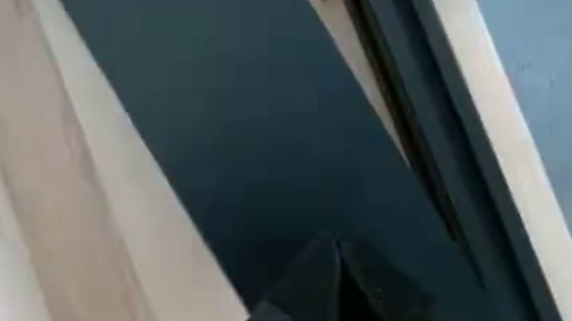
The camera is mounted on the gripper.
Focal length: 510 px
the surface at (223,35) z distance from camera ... 119 mm.
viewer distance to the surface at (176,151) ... 116 mm.
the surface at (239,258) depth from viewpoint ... 114 mm.
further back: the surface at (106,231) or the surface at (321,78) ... The surface at (106,231).
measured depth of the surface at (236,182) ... 116 mm.
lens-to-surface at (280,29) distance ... 122 mm.
